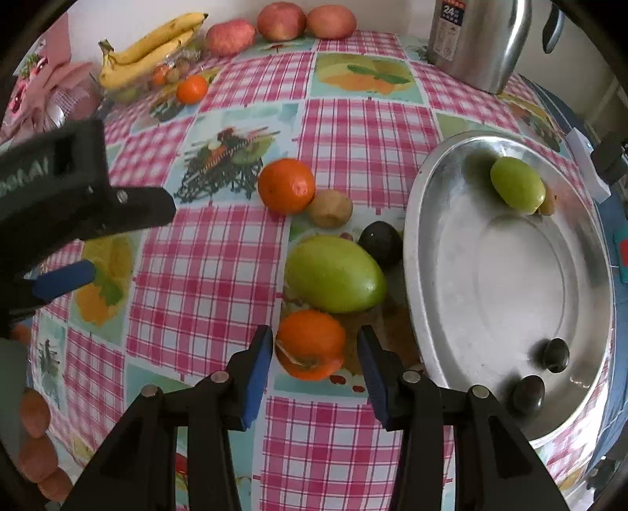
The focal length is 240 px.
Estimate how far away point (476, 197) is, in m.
0.14
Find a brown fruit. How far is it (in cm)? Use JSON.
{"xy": [330, 210], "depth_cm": 13.2}
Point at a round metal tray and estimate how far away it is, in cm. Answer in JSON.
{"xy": [495, 281], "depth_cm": 13.1}
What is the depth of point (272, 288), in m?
0.14
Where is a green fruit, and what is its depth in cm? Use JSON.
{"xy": [330, 272], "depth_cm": 11.1}
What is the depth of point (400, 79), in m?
0.19
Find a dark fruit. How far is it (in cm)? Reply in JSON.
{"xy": [380, 240], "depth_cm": 12.6}
